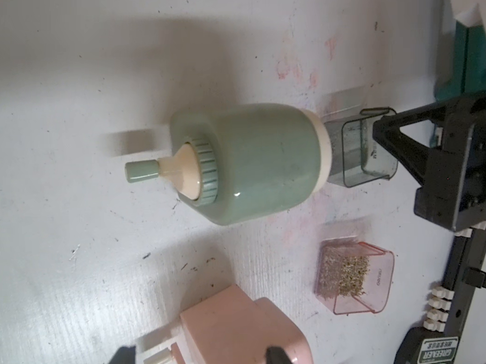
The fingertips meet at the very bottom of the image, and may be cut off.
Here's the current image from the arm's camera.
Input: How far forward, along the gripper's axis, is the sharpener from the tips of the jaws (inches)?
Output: 2.8 inches
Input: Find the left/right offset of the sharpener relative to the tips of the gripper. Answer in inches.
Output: 1.1 inches to the right
